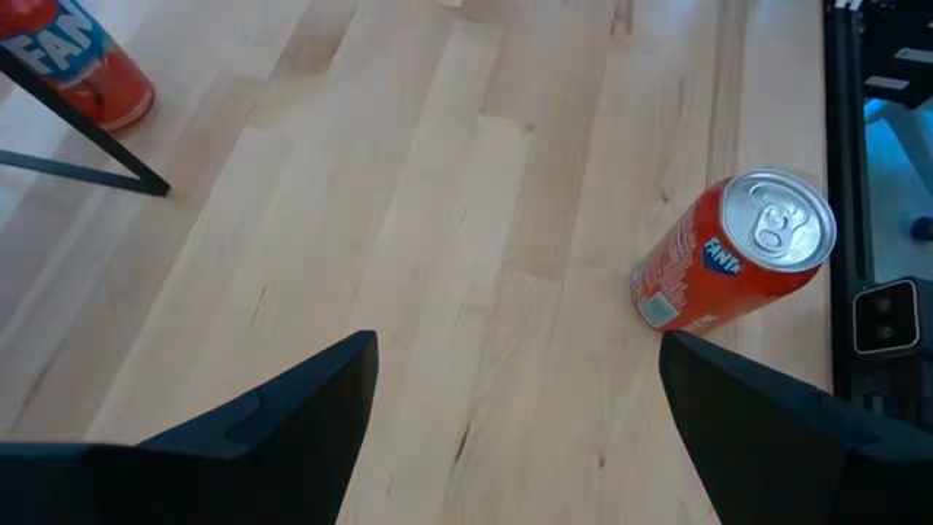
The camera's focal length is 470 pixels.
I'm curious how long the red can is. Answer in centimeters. 12.4 cm
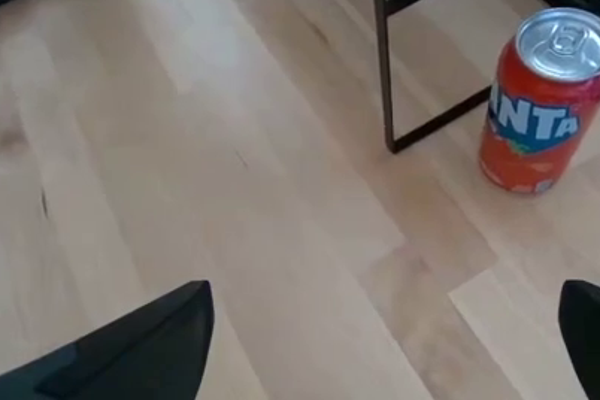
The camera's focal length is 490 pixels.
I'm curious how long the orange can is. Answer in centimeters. 12.6 cm
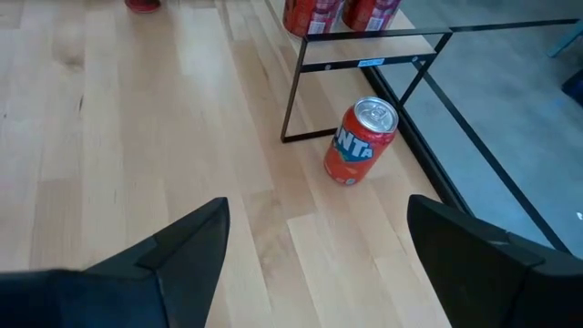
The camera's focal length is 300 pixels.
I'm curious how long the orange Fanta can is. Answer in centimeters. 12.6 cm
